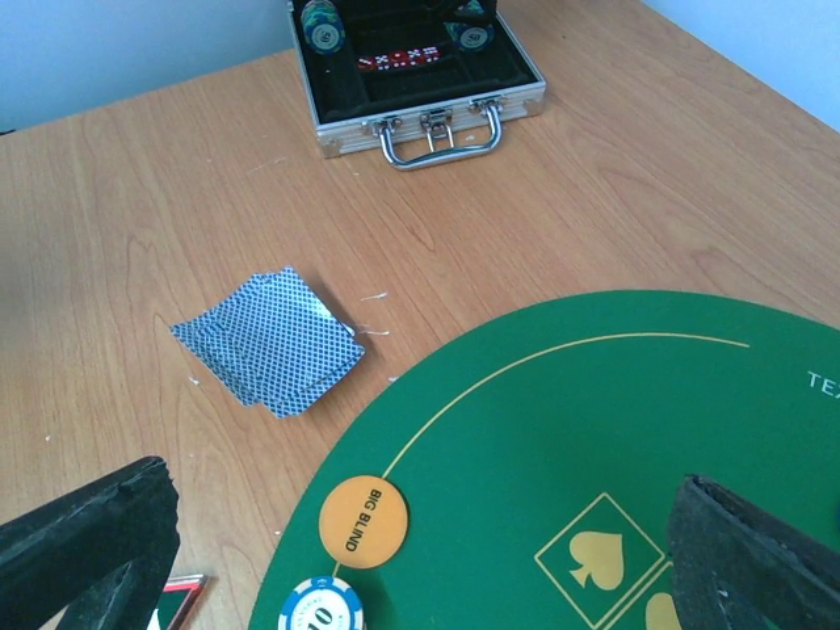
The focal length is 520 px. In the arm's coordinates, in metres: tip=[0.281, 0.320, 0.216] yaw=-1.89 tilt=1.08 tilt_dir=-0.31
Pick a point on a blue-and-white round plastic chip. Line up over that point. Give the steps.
Blue-and-white round plastic chip: at (324, 603)
Where the gripper would land: (432, 598)
Offset right in the image ≈ -0.051 m
Offset up in the image ≈ -0.004 m
Image right, in the arm's axes = (cos(yaw), sin(yaw)) = (cos(-1.89), sin(-1.89)) = (-0.314, -0.949)
Image up, in the arm's axes = (-sin(yaw), cos(yaw)) = (0.949, -0.314)
Move = offset right · image right + offset up · image up = -0.051 · (-0.314, -0.949) + (-0.004) · (0.949, -0.314) = (0.012, 0.050) m
New position = tip + move = (0.281, 0.320) + (0.012, 0.050) = (0.293, 0.370) m
Distance to move = √(0.012² + 0.050²) = 0.051 m
Lined up before moving (within 0.02 m)? 0.051 ≥ 0.02, so no
